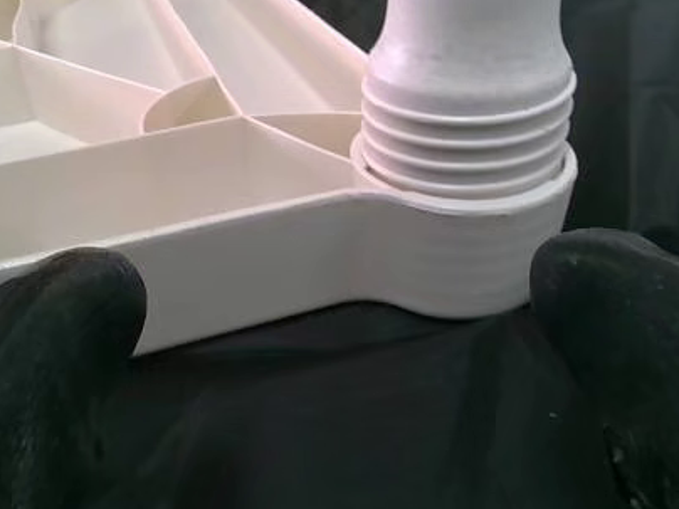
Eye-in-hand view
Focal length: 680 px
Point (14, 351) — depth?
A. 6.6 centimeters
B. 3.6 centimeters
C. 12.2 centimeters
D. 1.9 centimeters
A

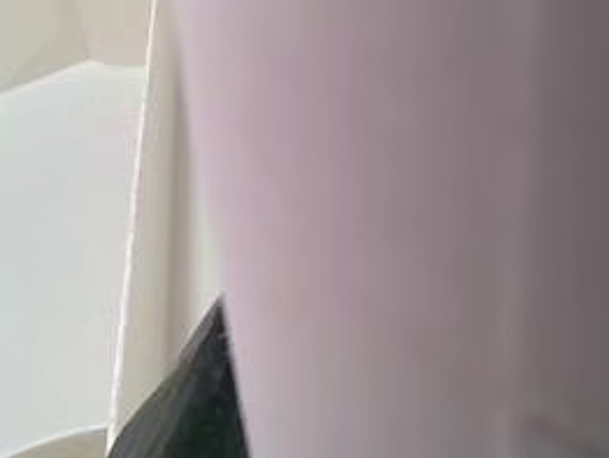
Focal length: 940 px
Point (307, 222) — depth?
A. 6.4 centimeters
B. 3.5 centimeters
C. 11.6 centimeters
A

